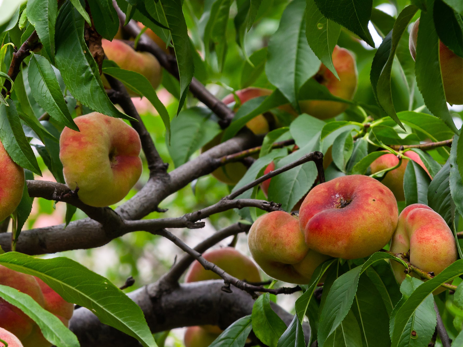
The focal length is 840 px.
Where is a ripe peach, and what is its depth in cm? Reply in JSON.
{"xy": [348, 216], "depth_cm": 50.1}
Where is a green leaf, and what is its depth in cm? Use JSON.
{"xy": [84, 292], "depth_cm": 47.5}
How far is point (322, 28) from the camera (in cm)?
53.9
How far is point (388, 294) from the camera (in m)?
0.545
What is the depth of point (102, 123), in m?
0.593
